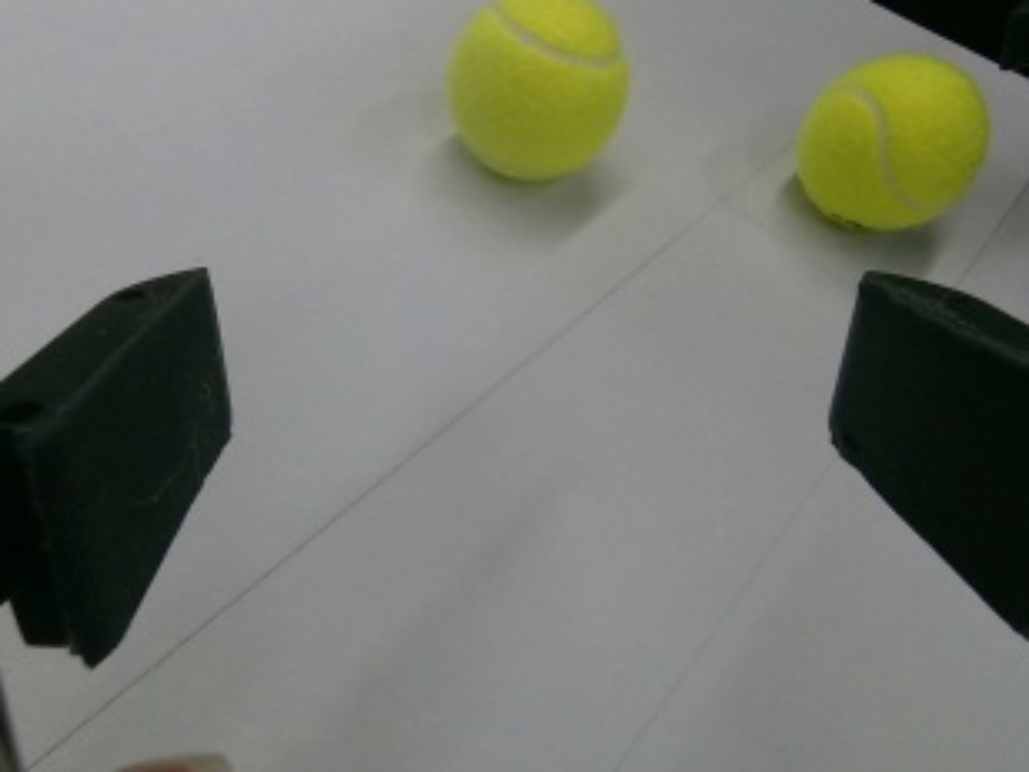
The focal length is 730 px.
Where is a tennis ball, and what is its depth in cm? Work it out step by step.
Location: (536, 61)
Edge pixels: (449, 83), (626, 83)
Span in pixels = 626 - 449 = 177 px
True span ≈ 6.2 cm
Depth = focal length · true span / span in pixels = 730 · 6.2 / 177 = 25.6 cm
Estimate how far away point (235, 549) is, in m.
0.184
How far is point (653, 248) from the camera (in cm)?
27.7
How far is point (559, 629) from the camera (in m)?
0.186
